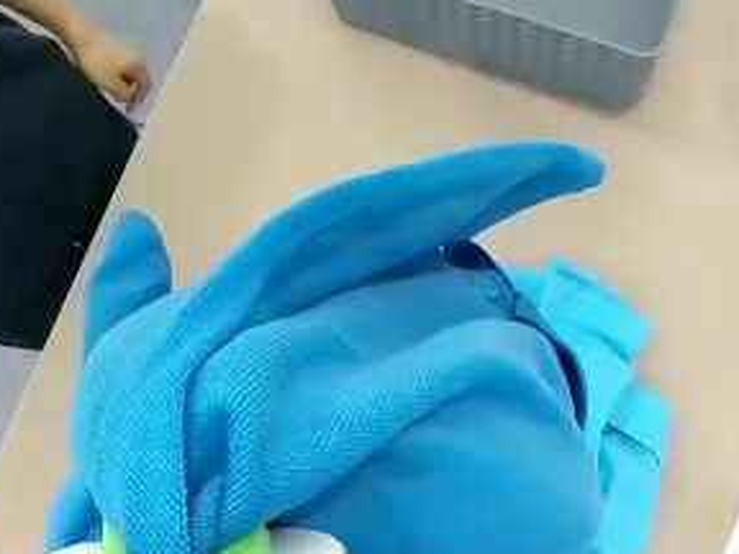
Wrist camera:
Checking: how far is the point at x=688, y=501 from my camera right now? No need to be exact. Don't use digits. Seventy centimetres.
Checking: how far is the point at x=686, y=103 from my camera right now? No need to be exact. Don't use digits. Seventy-seven centimetres.
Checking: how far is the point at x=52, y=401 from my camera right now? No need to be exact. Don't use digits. Seventy-seven centimetres.
